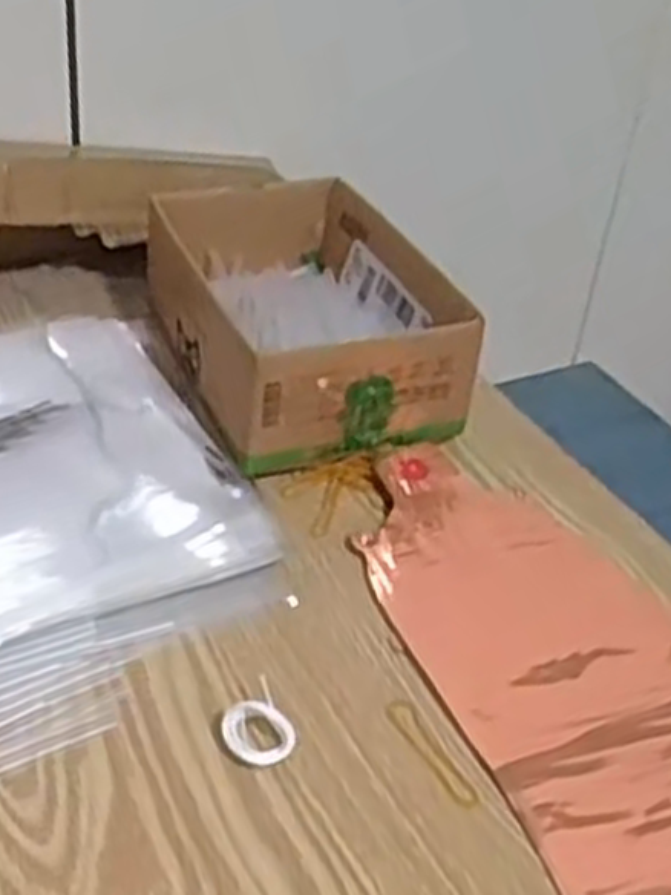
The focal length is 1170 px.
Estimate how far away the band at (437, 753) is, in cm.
45.4
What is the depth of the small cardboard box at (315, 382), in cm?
63.8
